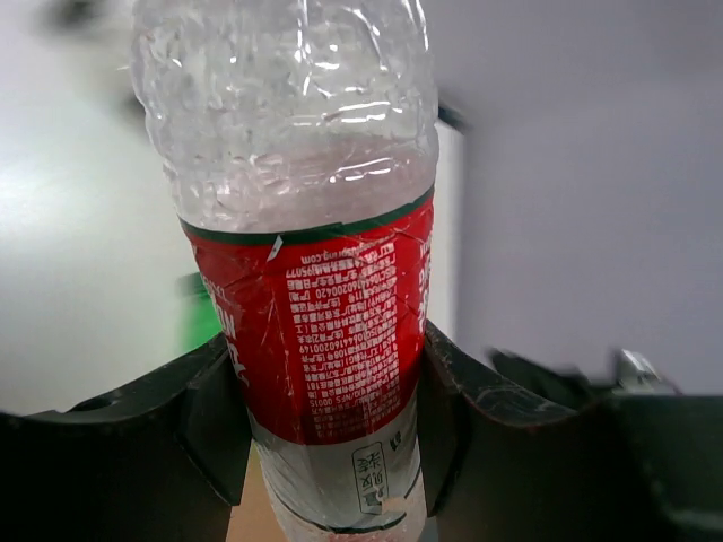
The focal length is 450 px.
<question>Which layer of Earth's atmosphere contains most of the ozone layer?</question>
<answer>The stratosphere</answer>
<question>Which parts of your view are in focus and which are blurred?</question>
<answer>The nearby object in the middle is fairly sharp, while the background is heavily blurred.</answer>
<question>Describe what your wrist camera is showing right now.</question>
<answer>A clear plastic bottle with a red label and small white printed text fills the middle of the view, held between two black gripper fingers. Behind it are a blurry pale surface, a bright green patch and a plain greyish area. Some dark, out-of-focus shapes are visible towards the right.</answer>
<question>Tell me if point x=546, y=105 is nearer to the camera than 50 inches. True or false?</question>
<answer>True.</answer>
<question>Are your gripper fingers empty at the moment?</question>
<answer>No, they're around a bottle.</answer>
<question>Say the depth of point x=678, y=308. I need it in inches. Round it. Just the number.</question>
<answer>25</answer>
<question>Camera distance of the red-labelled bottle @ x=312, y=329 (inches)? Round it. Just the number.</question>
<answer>3</answer>
